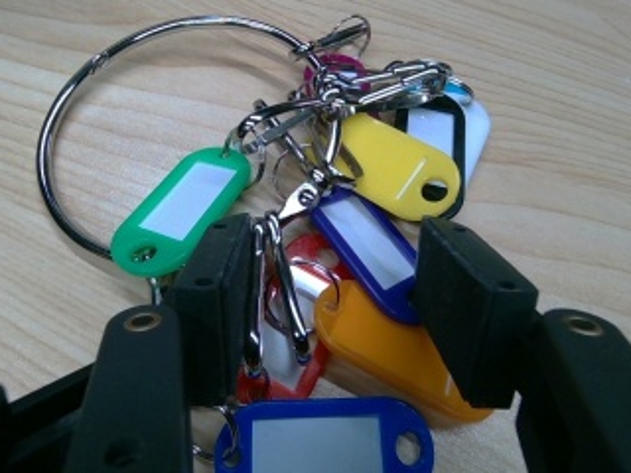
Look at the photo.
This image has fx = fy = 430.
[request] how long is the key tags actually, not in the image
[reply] 1.3 inches
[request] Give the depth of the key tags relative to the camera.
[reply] 4.3 inches
